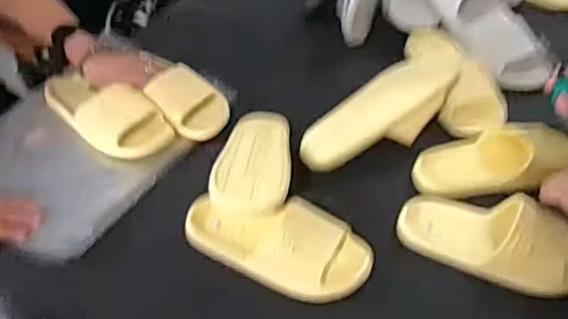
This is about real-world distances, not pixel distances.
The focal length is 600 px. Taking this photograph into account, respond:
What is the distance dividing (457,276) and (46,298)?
1.670 ft

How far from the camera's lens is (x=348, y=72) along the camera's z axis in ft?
3.363

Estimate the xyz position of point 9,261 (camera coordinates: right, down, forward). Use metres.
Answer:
(-0.351, 0.130, 0.765)

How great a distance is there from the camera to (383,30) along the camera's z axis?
3.618 ft

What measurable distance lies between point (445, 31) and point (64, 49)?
66.7 cm

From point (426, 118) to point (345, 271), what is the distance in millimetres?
296

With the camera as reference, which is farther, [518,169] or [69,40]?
[69,40]

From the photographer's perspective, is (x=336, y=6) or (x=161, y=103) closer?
(x=161, y=103)

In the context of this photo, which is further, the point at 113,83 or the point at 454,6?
the point at 454,6

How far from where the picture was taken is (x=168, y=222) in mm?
817

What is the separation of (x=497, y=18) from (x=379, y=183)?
42.0cm

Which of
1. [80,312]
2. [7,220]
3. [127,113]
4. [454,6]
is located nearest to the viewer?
[80,312]

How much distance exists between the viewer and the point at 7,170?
2.866ft

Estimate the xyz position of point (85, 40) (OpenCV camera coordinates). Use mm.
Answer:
(-327, -196, 986)

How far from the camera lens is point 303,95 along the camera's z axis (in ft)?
3.250

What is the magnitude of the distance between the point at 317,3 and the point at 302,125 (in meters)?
0.309

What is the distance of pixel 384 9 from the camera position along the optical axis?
1121 mm

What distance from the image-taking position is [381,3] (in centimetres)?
112.7

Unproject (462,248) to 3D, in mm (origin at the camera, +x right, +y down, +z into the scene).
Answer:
(230, 115, 773)

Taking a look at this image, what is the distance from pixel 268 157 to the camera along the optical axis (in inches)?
32.44

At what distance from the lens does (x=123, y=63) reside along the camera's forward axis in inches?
38.28

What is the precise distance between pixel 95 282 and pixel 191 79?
1.209 ft

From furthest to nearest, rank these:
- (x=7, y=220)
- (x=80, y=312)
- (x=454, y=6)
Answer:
(x=454, y=6)
(x=7, y=220)
(x=80, y=312)
